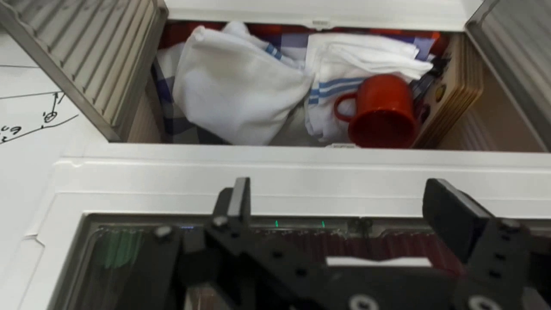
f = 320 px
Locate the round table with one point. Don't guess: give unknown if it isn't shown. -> unknown
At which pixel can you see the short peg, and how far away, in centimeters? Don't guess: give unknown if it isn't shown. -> unknown
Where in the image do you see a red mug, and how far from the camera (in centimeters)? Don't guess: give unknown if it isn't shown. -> x=382, y=108, 39.8 cm
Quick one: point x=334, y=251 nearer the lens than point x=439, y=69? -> Yes
